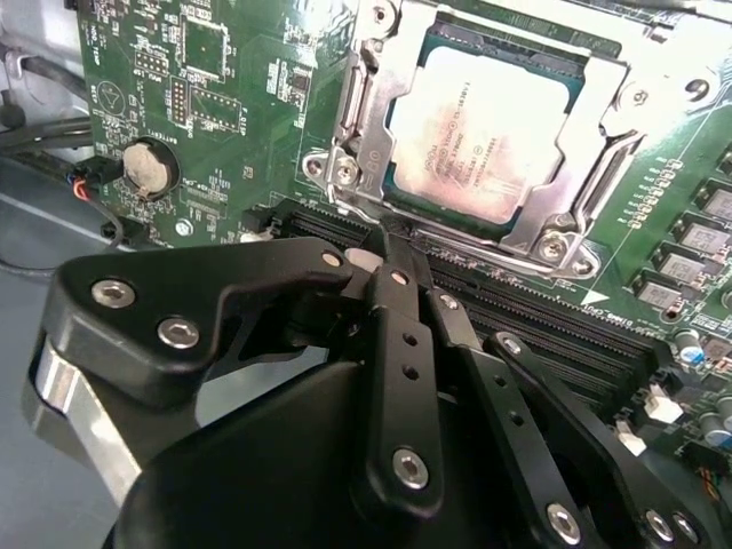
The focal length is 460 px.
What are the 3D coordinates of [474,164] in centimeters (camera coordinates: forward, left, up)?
(13.1, -3.2, 3.1)

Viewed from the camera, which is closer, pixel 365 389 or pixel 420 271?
pixel 365 389

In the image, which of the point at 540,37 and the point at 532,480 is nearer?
the point at 532,480

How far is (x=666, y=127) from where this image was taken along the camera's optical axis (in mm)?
117

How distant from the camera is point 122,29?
153 millimetres

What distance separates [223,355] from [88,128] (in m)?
0.16

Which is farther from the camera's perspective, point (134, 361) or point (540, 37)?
point (540, 37)

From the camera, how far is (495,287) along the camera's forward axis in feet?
0.51

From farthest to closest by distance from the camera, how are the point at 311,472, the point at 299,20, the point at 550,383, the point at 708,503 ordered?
the point at 708,503 → the point at 299,20 → the point at 550,383 → the point at 311,472

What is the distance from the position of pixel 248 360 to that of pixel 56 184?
7.26 inches

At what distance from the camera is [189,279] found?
0.08m

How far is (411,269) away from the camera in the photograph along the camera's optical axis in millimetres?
129

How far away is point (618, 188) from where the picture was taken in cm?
12.9

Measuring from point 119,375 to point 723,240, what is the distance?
0.15 meters

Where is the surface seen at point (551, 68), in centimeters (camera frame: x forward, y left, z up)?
(11.3, -4.7, 5.2)

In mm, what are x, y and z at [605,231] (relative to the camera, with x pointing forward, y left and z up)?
(137, -73, 12)

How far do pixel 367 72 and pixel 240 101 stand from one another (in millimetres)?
49

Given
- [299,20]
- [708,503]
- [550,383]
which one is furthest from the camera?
[708,503]

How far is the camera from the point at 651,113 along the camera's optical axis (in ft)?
0.38

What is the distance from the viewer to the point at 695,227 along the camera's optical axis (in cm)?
12.2

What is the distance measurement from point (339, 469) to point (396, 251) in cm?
7.9

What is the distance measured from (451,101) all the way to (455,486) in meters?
0.10

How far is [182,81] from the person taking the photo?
156 millimetres
